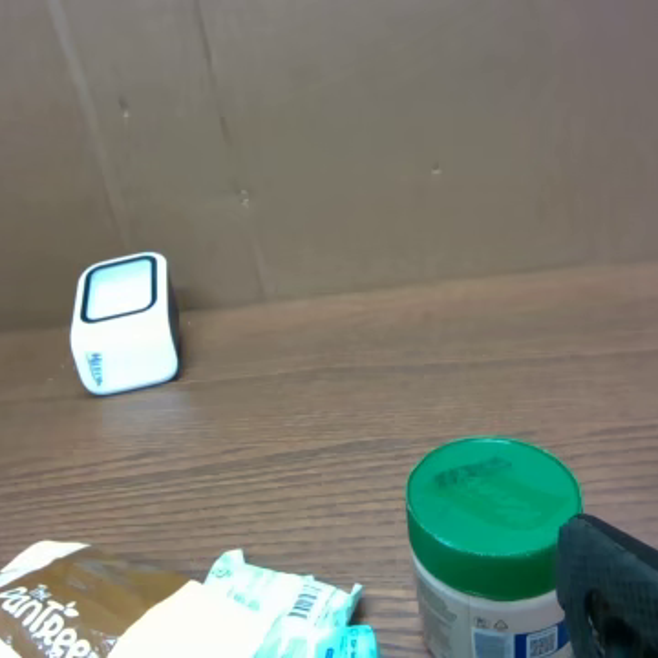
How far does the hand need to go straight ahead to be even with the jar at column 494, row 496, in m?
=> 0.108 m in the pointing direction.
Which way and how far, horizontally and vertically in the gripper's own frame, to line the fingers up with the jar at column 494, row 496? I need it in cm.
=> The gripper should go 8.4 cm right and 8.2 cm down.
